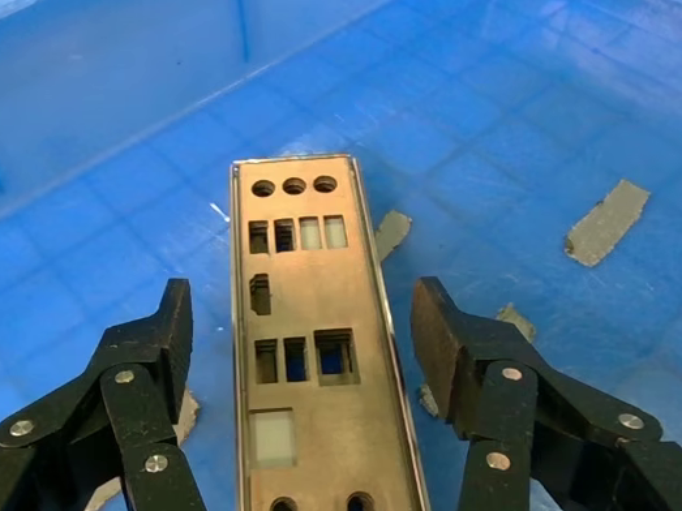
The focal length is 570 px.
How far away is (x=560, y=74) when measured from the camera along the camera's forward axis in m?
0.27

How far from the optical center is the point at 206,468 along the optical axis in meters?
0.15

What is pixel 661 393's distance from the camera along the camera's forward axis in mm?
178

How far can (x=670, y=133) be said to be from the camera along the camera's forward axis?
24.8 centimetres

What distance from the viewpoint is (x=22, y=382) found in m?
0.16

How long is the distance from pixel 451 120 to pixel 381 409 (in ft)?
0.47

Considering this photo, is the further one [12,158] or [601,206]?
[601,206]

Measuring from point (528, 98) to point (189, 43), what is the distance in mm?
145

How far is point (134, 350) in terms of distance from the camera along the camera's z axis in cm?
12.1

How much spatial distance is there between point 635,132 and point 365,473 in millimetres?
186

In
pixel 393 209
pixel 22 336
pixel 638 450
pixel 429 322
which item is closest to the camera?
pixel 638 450

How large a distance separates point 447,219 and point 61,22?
149mm

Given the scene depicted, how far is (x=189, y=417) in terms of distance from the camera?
0.16m

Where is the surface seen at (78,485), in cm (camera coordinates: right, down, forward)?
(-5.0, 4.4, 10.1)

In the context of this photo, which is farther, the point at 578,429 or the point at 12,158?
the point at 12,158

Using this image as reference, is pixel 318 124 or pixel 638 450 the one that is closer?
pixel 638 450

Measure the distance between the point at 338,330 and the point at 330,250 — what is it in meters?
0.03

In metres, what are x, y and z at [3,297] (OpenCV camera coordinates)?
(-0.117, 0.014, 0.181)

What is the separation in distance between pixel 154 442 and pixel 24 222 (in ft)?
0.48

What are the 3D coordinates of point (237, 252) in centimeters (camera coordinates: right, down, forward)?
(-3.3, -0.1, 17.8)

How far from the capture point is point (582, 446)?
0.11 metres

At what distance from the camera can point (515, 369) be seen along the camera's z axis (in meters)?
0.12

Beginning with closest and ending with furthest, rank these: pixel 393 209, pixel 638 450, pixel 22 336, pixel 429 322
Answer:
pixel 638 450
pixel 429 322
pixel 22 336
pixel 393 209
